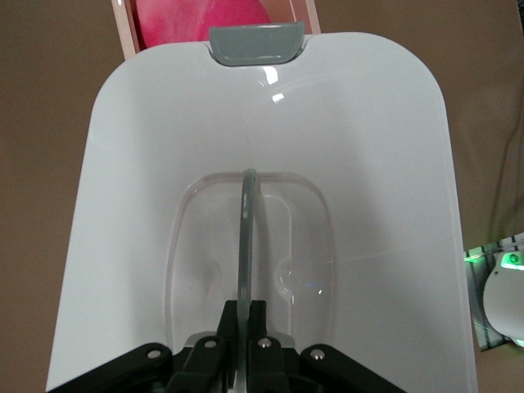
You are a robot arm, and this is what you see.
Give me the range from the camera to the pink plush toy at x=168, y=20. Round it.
Close to 34 centimetres.
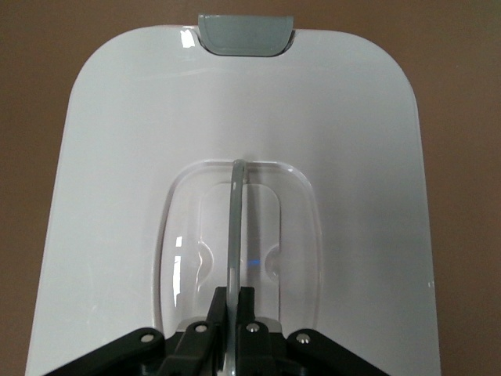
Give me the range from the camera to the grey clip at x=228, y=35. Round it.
Close to 20 centimetres.
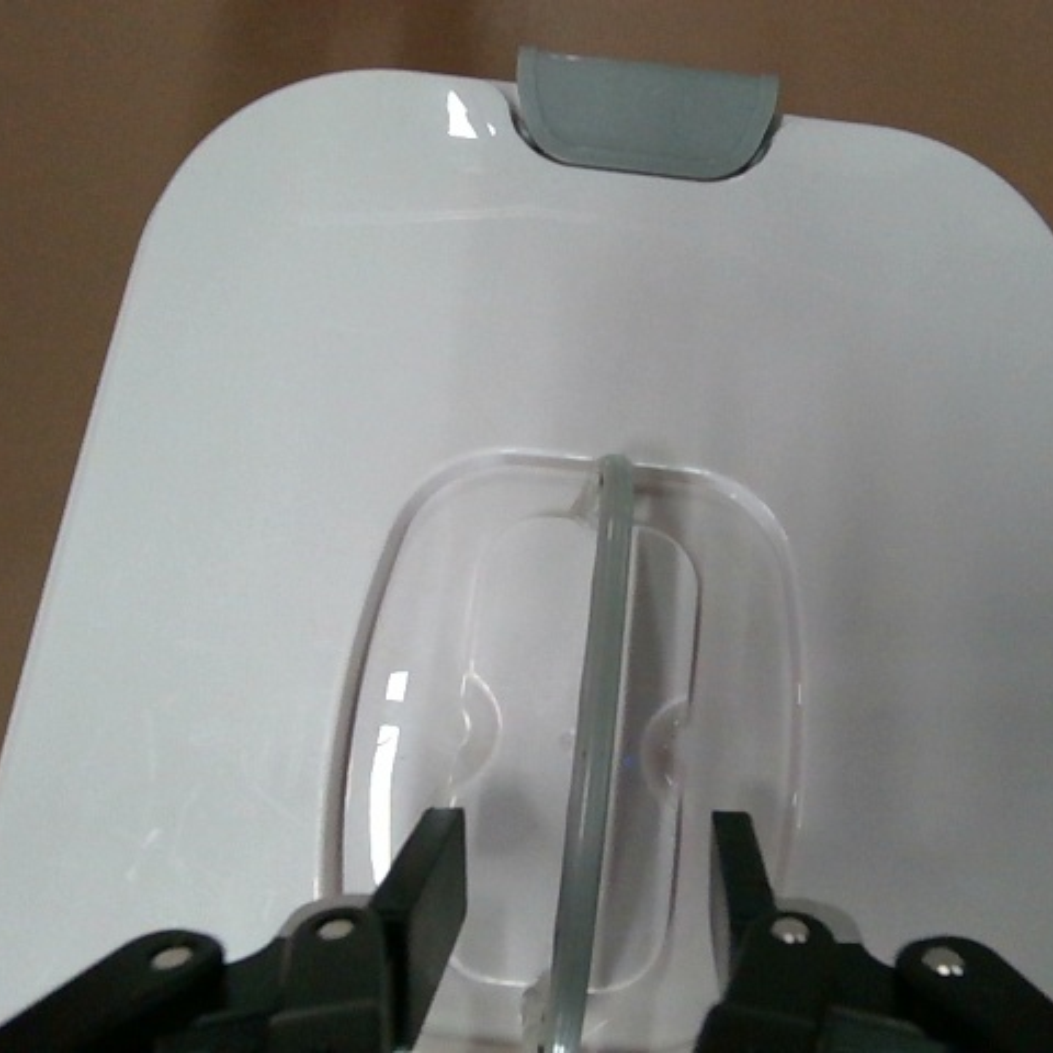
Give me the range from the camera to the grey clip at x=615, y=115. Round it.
Close to 21 centimetres.
